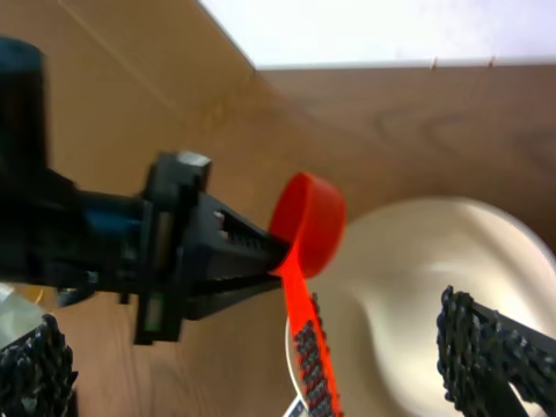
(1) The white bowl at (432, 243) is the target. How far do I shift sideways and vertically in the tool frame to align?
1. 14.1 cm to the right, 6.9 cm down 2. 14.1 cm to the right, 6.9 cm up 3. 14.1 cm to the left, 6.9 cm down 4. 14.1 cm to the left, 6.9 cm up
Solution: 1
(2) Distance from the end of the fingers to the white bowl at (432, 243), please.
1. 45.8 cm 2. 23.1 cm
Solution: 2
